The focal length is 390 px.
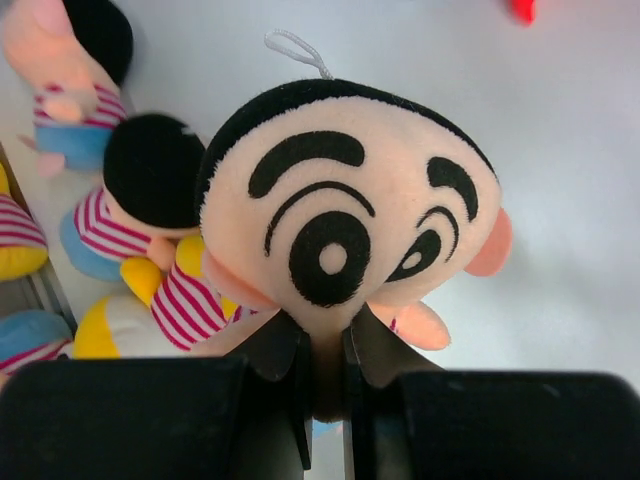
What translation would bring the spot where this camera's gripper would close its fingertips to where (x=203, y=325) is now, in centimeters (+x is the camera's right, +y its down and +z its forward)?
(-10.8, 5.5, 19.3)

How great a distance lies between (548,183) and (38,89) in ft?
1.587

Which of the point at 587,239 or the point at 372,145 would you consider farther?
the point at 587,239

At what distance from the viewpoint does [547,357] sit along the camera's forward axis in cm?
38.8

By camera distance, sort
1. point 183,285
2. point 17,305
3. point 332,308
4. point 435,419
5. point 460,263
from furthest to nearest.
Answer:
1. point 17,305
2. point 183,285
3. point 460,263
4. point 332,308
5. point 435,419

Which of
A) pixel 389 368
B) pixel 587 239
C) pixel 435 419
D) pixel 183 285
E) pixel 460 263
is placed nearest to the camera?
pixel 435 419

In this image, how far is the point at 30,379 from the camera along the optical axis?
3.4 centimetres

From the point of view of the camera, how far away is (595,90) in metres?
0.388

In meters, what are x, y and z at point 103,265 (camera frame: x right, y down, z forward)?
(-0.199, 0.022, 0.348)

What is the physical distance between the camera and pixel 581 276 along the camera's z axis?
38.7cm

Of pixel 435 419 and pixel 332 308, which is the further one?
pixel 332 308

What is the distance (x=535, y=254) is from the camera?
389 mm

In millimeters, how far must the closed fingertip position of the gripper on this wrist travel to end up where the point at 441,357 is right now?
287

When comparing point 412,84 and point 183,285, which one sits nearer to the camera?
point 183,285

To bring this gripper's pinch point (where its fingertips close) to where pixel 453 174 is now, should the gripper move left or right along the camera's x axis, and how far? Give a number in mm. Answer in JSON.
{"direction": "right", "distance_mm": 37}

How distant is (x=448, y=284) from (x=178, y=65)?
0.361m

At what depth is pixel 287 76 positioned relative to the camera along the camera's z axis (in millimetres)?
403

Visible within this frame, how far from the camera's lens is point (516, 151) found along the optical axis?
0.391 metres

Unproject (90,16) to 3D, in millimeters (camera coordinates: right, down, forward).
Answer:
(-198, -189, 326)

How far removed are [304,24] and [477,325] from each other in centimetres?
35.6

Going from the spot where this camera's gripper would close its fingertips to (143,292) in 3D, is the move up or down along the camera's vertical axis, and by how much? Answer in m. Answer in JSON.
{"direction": "down", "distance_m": 0.027}

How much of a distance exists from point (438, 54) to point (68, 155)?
1.195 feet

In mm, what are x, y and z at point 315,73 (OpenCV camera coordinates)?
(-10, -172, 402)

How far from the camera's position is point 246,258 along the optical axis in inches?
4.29

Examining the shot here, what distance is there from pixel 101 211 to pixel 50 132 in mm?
80

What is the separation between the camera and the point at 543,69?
39.0cm
